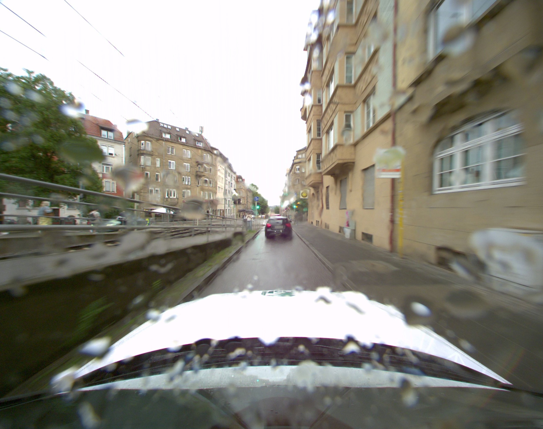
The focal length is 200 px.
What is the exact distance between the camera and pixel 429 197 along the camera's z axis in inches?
223

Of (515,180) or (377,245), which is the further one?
(377,245)

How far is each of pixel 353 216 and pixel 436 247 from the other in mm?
5654

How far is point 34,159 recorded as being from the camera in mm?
21207

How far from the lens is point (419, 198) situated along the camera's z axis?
19.9 ft

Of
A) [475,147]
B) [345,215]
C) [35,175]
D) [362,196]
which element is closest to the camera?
[475,147]

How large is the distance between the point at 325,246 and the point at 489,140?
592 centimetres

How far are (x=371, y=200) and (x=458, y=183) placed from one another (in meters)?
4.39

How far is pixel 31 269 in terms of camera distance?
73.9 inches

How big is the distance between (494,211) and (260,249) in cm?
725

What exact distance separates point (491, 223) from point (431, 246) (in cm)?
174

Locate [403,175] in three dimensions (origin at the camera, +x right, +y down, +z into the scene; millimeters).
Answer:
(4318, -1273, 6838)

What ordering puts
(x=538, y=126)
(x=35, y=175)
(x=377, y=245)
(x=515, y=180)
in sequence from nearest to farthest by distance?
1. (x=538, y=126)
2. (x=515, y=180)
3. (x=377, y=245)
4. (x=35, y=175)

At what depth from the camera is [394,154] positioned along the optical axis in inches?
254

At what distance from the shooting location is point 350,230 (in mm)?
11083

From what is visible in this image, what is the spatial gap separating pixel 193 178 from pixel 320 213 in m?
41.8

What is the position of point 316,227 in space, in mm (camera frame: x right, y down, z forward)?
(4201, 1414, 20546)

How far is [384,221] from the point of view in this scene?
803 cm

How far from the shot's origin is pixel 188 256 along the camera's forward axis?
4.96 m

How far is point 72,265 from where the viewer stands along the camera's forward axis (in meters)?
2.50

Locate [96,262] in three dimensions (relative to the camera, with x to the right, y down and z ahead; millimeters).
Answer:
(-2420, 657, 2754)

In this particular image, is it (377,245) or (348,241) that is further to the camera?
(348,241)

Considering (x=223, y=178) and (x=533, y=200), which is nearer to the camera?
(x=533, y=200)
